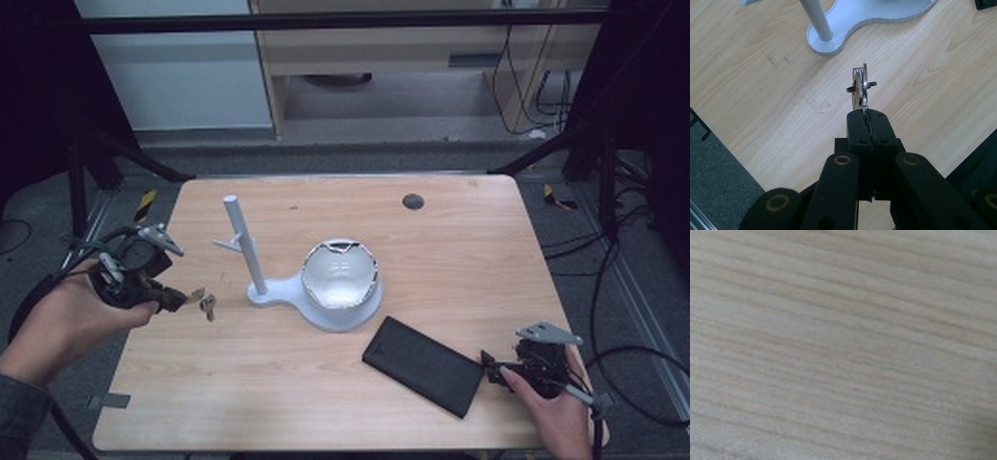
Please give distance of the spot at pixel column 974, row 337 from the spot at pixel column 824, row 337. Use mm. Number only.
37

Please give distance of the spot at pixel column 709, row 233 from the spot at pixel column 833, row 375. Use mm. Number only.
55

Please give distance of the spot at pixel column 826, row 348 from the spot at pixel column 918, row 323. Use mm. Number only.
25

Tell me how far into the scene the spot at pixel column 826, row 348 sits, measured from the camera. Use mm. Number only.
111

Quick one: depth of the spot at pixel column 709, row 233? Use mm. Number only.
125

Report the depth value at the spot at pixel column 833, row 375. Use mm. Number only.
108

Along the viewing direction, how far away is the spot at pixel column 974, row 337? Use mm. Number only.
118

